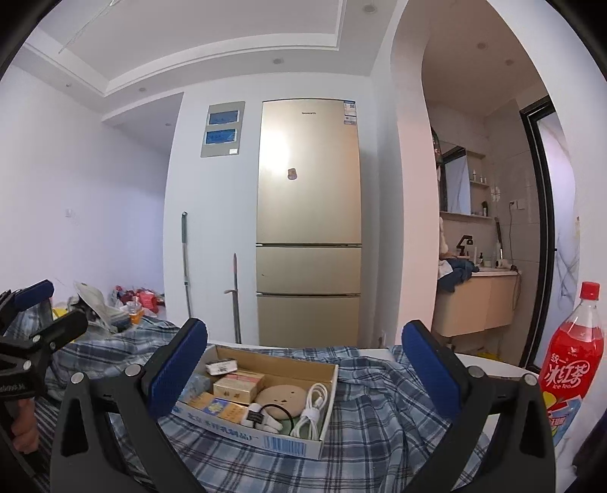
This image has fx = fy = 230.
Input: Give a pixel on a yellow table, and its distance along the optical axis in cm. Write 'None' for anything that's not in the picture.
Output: None
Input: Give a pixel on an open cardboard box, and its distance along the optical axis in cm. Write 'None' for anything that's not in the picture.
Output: x=266, y=442, 20 centimetres
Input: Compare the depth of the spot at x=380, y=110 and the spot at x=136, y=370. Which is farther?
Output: spot at x=380, y=110
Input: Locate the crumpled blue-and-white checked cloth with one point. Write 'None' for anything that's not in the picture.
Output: x=379, y=424
